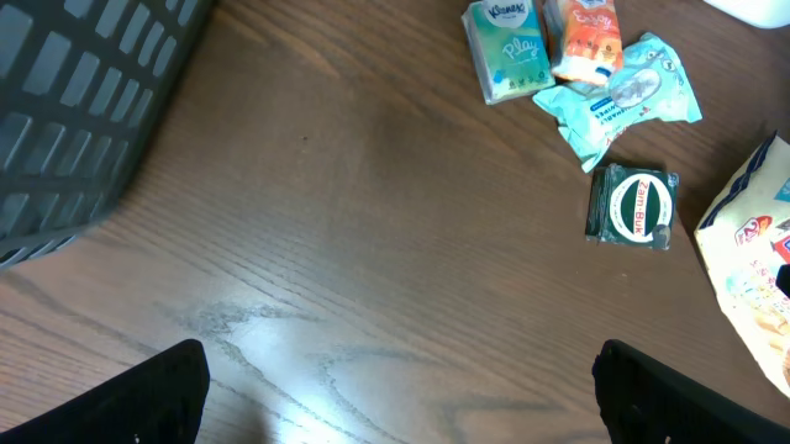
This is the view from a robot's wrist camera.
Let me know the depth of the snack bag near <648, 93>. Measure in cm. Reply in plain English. In this image, the depth of the snack bag near <648, 93> is roughly 30.5 cm.
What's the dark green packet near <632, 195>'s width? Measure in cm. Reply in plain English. The real-world width of the dark green packet near <632, 195> is close to 6.6 cm.
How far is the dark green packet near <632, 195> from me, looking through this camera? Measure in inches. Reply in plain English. The distance from the camera to the dark green packet near <632, 195> is 12.7 in.
